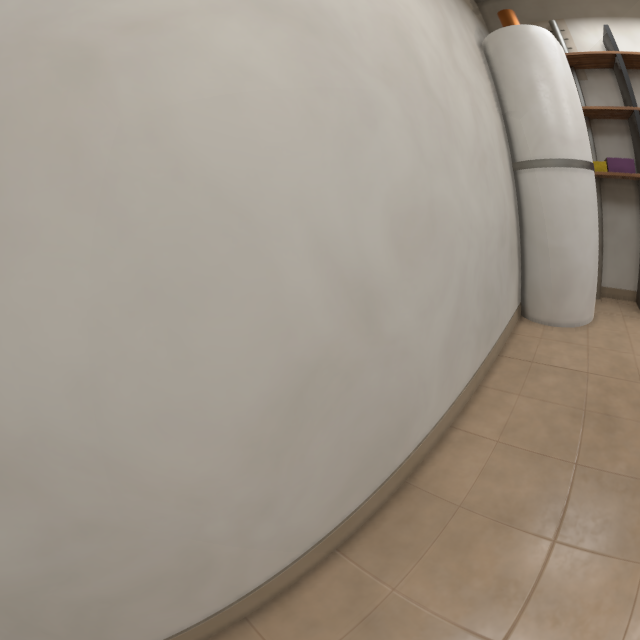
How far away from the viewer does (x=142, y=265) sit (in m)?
0.287

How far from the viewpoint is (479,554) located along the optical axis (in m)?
0.487

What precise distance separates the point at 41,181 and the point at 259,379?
0.383m

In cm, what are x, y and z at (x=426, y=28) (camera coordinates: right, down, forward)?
(38.1, -104.3, 64.0)

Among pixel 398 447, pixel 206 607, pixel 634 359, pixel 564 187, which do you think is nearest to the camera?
pixel 206 607

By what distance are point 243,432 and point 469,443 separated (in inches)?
31.90

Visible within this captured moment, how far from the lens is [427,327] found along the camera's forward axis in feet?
2.399

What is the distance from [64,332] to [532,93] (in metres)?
2.079

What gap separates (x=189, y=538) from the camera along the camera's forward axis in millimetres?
349

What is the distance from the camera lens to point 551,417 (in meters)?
0.825

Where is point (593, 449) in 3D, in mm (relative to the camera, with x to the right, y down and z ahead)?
(906, 429, 613)

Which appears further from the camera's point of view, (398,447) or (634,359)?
(634,359)

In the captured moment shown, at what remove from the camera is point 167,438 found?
32.6 cm

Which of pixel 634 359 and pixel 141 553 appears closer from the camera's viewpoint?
pixel 141 553

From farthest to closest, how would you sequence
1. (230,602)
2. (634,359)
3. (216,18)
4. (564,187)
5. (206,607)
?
(564,187) → (634,359) → (230,602) → (206,607) → (216,18)

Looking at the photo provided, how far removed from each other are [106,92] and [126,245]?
0.645 ft

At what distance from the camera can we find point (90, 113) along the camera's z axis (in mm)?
203

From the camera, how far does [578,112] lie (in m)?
0.920

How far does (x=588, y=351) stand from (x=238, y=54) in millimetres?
1810

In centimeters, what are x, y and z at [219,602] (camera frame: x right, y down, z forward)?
(-20.9, 58.8, 39.0)

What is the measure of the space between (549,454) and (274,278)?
0.985 meters

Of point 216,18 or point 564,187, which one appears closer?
point 216,18

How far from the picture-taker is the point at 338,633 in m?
0.379
